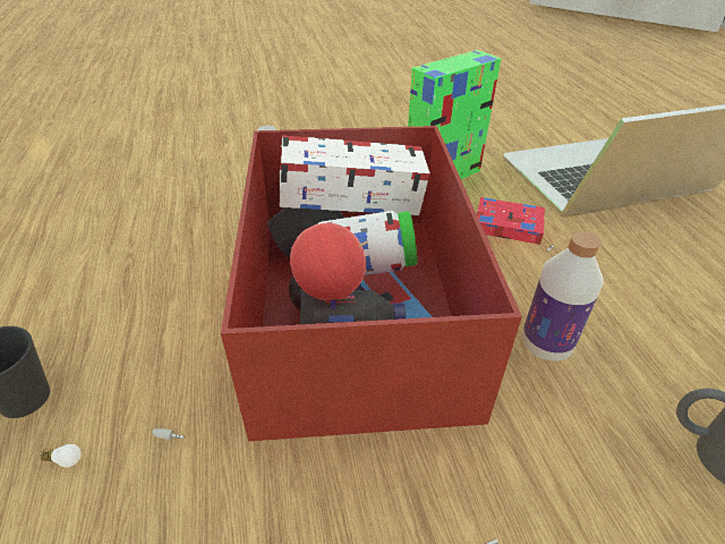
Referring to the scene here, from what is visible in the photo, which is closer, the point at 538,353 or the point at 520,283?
the point at 538,353

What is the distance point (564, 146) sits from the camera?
1021 millimetres

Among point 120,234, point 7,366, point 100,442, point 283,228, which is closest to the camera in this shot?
point 100,442

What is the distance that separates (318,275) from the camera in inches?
19.98

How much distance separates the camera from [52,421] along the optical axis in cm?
55.2

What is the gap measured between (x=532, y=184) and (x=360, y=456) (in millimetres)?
610

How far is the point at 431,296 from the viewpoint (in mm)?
702

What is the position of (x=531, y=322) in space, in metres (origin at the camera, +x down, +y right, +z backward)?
(0.061, 0.206, -0.614)

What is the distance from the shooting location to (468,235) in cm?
57.8

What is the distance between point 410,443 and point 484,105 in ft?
1.949

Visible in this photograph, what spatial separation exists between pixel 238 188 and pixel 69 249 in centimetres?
28.8

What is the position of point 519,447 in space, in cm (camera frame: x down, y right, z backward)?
(18.5, 16.6, -53.5)

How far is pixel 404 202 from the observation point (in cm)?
66.8

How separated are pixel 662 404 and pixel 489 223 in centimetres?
34.7

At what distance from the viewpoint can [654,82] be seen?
4.345 feet

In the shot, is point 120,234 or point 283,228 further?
point 120,234

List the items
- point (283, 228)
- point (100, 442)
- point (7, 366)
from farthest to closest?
point (283, 228) > point (7, 366) > point (100, 442)

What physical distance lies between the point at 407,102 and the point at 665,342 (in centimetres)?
79.8

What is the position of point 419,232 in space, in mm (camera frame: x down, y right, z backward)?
(-63, 92, -813)

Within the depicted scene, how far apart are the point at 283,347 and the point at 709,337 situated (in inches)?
22.08

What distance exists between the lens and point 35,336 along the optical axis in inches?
25.34

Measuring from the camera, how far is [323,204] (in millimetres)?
659
